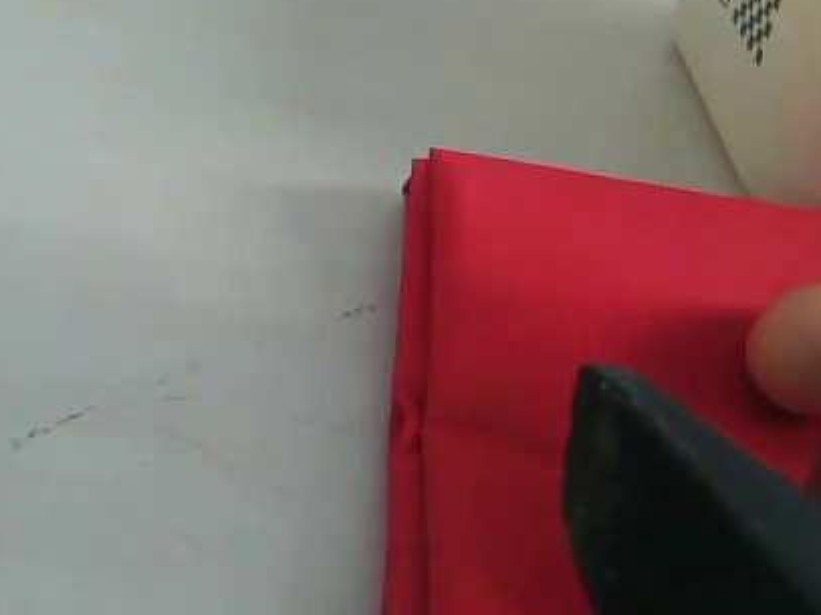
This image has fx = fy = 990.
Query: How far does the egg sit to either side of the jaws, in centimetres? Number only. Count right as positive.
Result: +16.6
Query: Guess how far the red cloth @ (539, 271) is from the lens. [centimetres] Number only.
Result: 36.3
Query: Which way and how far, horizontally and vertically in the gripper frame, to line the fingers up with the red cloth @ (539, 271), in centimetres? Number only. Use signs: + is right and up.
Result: (+9.3, -9.1)
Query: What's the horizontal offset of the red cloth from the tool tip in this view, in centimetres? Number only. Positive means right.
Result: +9.3
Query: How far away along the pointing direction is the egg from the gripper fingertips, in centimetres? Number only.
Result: 18.0
